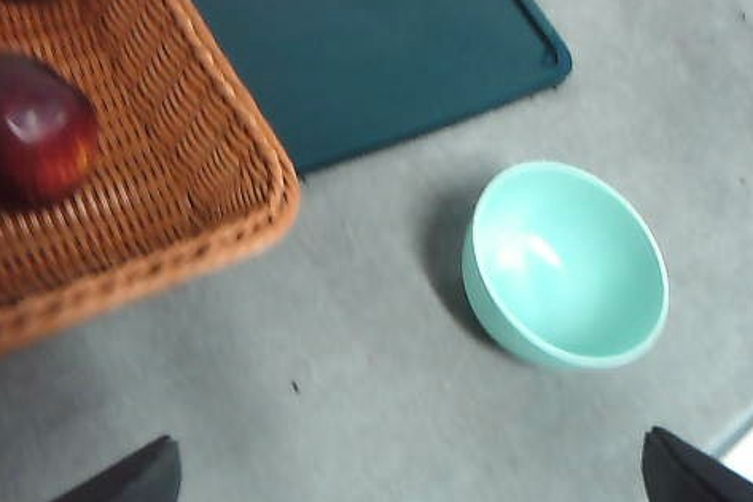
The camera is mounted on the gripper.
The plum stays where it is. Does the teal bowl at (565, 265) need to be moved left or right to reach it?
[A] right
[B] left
[B]
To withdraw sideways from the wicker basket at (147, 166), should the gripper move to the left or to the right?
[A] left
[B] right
[B]
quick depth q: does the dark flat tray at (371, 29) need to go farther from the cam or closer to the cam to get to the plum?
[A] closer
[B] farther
[A]
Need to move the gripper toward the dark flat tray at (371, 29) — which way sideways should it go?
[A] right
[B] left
[B]
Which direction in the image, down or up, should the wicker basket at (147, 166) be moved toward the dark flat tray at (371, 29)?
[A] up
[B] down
[A]
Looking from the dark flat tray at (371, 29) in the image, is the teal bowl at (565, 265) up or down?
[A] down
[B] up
[A]
